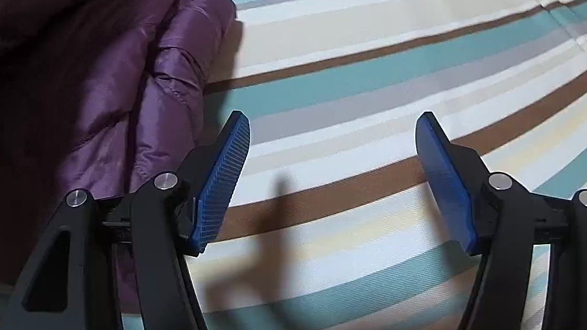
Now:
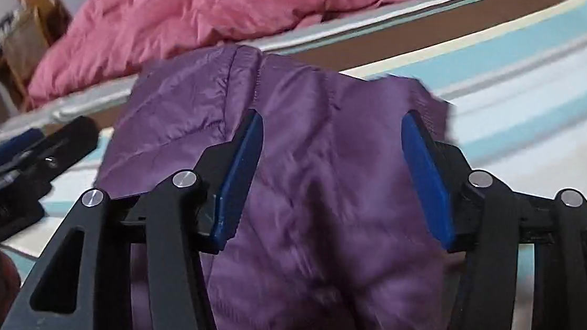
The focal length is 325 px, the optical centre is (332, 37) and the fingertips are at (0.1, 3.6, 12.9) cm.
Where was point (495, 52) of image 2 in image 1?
out of view
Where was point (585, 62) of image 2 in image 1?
out of view
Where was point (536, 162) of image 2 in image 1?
[348, 3]
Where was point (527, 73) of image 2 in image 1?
out of view
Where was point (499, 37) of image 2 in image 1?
out of view
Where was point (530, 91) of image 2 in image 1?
out of view
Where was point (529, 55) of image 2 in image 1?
out of view
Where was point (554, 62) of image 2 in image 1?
out of view
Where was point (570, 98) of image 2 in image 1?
out of view
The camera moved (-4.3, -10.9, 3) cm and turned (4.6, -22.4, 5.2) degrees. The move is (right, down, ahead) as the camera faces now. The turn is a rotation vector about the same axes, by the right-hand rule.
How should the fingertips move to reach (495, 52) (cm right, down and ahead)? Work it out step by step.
Match in image 1: out of view, so can't triangulate
Depth ≈ 29.3 cm
Right of the camera ≈ 16.2 cm
Down from the camera ≈ 1.6 cm
Offset = (right, down, depth) − fingertips = (16.2, 1.6, 29.3) − (0.1, 3.6, 12.9) = (16.1, -2.0, 16.4) cm
Between the fingers? no
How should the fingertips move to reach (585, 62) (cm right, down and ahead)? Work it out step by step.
Match in image 1: out of view, so can't triangulate
Depth ≈ 24.1 cm
Right of the camera ≈ 24.4 cm
Down from the camera ≈ 2.5 cm
Offset = (right, down, depth) − fingertips = (24.4, 2.5, 24.1) − (0.1, 3.6, 12.9) = (24.3, -1.1, 11.2) cm
Between the fingers? no
